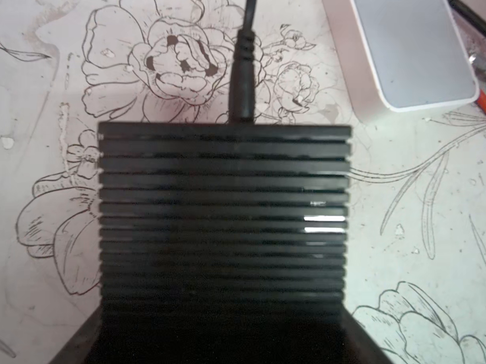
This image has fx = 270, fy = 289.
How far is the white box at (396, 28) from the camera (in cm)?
16.5
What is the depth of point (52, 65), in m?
0.145
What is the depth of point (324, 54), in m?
0.174
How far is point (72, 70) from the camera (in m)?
0.146
